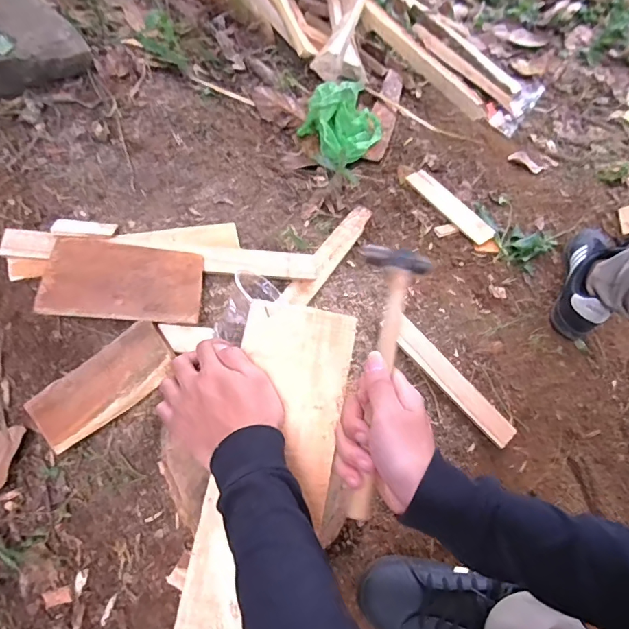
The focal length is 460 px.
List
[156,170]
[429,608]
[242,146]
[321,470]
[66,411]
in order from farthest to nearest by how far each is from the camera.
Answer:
[242,146]
[156,170]
[66,411]
[429,608]
[321,470]

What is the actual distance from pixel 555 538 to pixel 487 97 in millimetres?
1209

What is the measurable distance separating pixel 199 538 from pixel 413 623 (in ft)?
0.897

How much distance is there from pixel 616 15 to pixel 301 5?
40.94 inches

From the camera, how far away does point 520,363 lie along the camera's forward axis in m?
0.708

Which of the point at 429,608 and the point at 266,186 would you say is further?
the point at 266,186

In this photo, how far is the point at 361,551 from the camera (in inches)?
21.30

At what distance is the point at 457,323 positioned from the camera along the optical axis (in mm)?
694

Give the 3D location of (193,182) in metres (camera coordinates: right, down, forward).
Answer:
(-0.176, -0.192, 0.746)

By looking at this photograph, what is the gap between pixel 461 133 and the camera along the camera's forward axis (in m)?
1.057

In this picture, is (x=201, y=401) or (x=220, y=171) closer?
(x=201, y=401)

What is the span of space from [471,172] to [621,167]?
0.395 metres

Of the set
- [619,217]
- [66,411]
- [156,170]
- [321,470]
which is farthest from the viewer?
[619,217]

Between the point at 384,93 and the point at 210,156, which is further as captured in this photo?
the point at 384,93

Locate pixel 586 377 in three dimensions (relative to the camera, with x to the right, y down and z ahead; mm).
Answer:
(474, 110, 740)

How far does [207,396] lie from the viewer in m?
0.416

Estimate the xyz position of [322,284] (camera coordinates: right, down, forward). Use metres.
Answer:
(0.016, -0.041, 0.688)

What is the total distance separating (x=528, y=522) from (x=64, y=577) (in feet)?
1.979

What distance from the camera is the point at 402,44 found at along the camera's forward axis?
98.8 cm

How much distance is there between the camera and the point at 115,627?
0.583 meters

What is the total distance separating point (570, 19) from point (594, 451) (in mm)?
1420

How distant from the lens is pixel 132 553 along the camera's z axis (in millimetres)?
588

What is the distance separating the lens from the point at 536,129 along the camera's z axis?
46.61 inches
